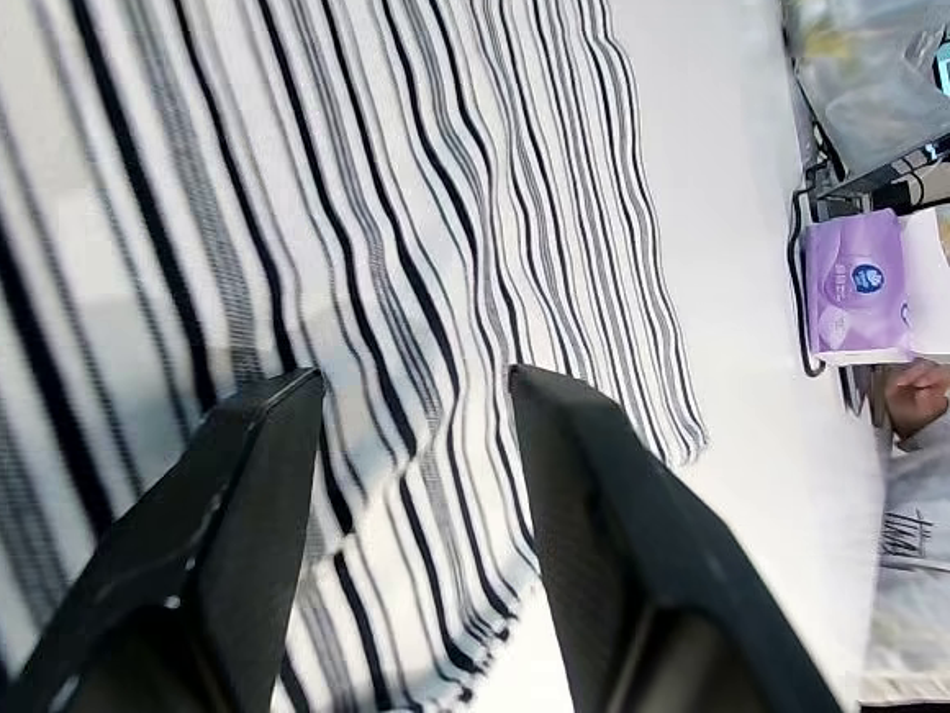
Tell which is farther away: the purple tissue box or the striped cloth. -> the purple tissue box
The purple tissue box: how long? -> 0.133 m
